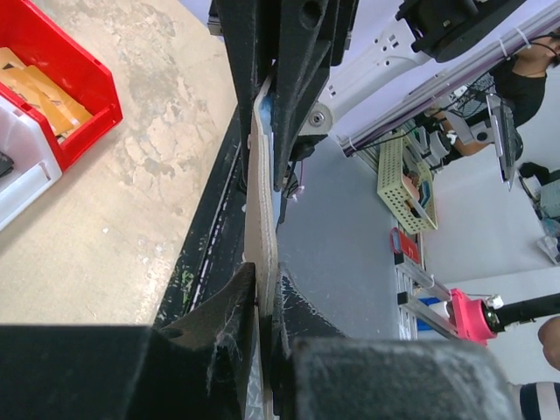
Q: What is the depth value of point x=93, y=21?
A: approximately 51.5cm
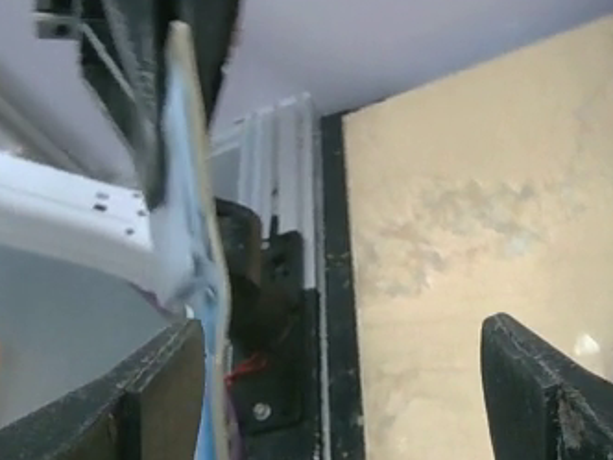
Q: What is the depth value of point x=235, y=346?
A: approximately 63.6cm
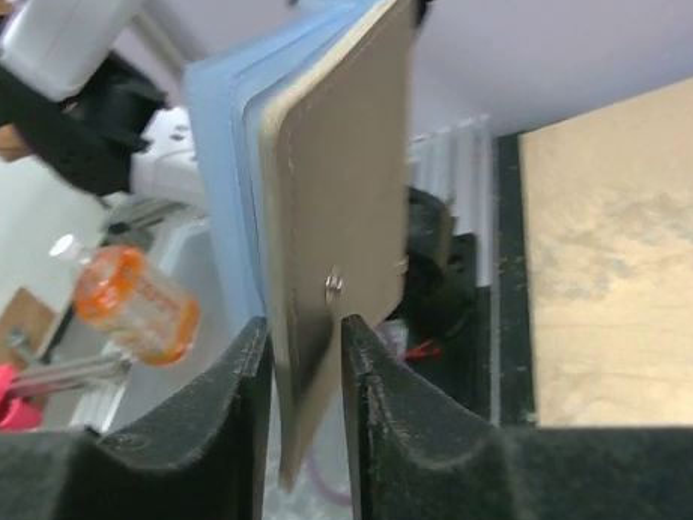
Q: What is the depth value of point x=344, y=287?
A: approximately 15.1cm
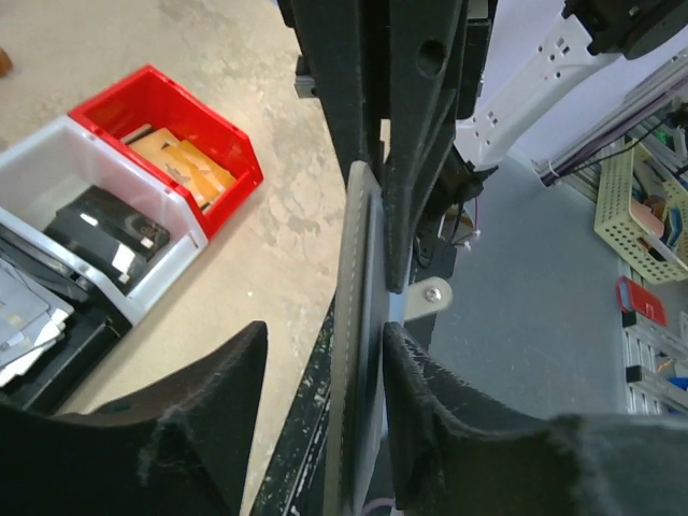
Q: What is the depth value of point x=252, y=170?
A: approximately 52.2cm
